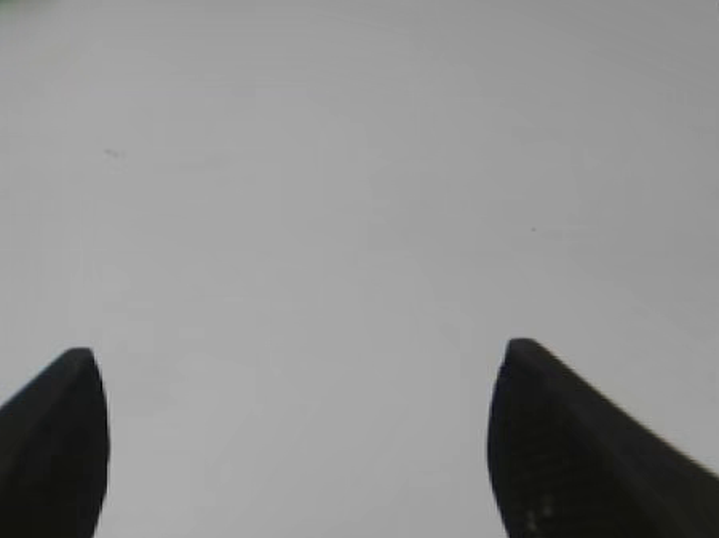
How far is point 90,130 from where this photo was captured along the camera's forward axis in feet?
1.523

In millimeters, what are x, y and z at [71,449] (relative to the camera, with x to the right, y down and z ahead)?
(-38, 24, 101)

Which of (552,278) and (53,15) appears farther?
(53,15)

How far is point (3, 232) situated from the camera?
1.370 ft

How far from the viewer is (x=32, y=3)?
0.531 m

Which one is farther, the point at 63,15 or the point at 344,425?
the point at 63,15

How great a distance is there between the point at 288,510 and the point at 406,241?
0.157 m

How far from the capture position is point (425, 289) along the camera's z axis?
0.409 metres

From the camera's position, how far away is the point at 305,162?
17.97 inches

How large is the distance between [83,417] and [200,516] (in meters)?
0.248

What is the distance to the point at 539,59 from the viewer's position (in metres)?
0.517

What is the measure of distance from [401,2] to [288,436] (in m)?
0.330

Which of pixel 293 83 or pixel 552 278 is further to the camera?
pixel 293 83

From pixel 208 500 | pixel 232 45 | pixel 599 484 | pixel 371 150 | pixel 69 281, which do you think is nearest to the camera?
pixel 599 484

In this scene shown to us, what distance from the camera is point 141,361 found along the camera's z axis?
0.377m

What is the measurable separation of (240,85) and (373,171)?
0.110m

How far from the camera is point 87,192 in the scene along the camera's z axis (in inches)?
17.18

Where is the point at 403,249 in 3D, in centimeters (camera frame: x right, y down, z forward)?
(2.4, -1.0, 42.3)

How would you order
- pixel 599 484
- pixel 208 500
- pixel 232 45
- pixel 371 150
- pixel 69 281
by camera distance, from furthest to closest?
pixel 232 45 → pixel 371 150 → pixel 69 281 → pixel 208 500 → pixel 599 484

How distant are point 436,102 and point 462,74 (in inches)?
1.29

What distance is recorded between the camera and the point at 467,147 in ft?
1.537

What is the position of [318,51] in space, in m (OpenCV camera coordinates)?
(-0.027, -0.144, 0.514)

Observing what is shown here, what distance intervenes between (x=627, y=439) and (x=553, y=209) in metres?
0.363
